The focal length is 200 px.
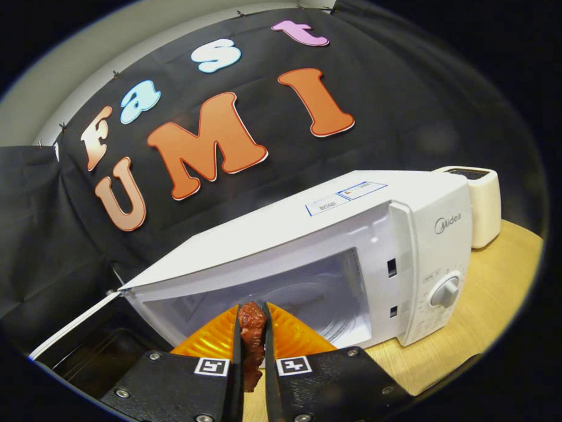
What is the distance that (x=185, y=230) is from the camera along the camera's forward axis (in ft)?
1.92

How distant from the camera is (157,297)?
0.17 metres

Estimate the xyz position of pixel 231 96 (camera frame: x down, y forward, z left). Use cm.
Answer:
(-40.4, 49.2, 13.4)

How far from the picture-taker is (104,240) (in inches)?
22.67

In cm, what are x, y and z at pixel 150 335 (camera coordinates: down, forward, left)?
(19.5, 16.7, 17.0)

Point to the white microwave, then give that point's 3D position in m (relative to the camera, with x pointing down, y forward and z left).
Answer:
[347,213], at (0.002, 0.156, -0.055)

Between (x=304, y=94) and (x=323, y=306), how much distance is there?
2.041ft

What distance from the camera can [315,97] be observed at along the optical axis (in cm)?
49.7

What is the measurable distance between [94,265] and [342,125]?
1146mm

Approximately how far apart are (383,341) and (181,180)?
2.199 ft

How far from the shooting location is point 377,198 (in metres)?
0.16

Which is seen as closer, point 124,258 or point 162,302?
point 162,302

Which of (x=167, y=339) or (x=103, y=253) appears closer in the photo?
(x=167, y=339)

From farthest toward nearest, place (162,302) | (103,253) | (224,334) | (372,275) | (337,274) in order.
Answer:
(103,253), (337,274), (162,302), (372,275), (224,334)

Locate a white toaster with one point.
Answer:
[482, 201]

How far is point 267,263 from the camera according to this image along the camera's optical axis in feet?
0.52

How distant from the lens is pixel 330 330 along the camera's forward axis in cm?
23.6

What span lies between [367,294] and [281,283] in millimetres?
290

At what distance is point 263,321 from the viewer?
3.83 inches
